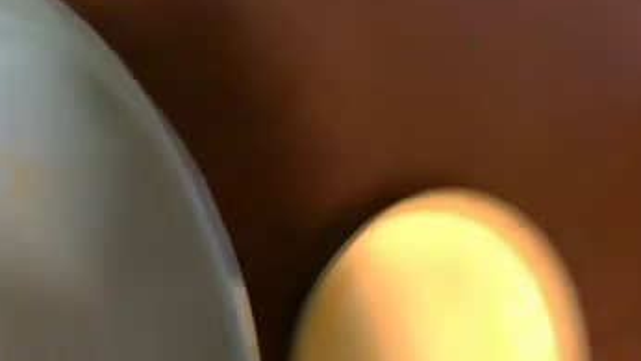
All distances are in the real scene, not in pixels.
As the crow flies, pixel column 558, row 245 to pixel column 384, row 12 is 0.197 m.
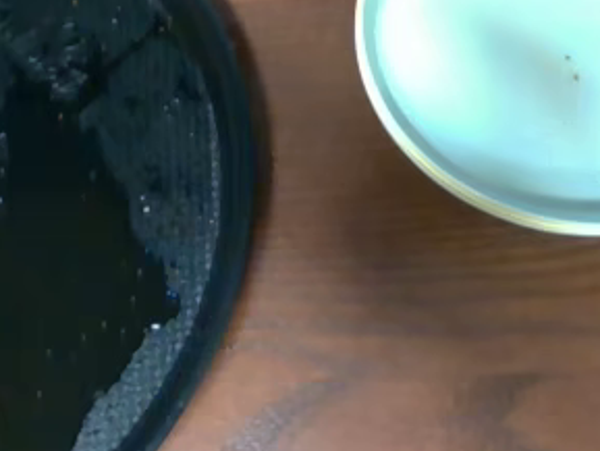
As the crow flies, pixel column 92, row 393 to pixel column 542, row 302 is 0.188 m.
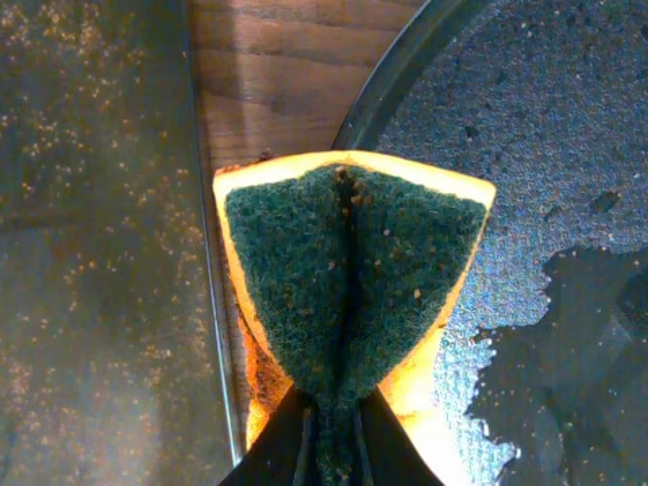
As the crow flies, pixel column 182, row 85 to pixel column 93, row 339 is 0.109 m.
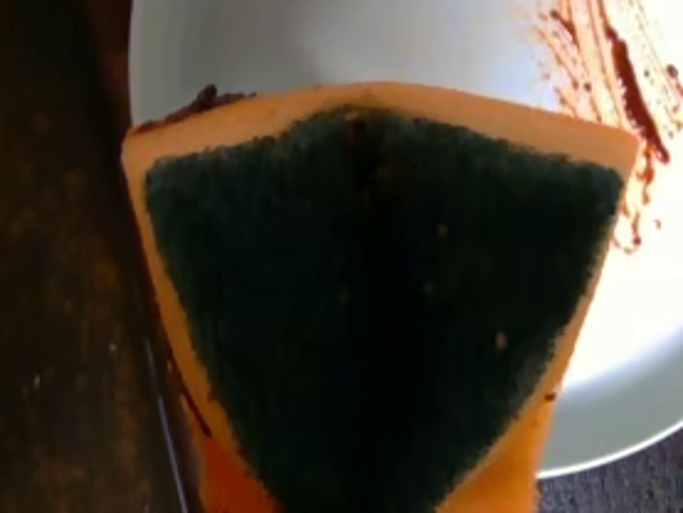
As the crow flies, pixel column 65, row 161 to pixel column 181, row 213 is 0.135 m.
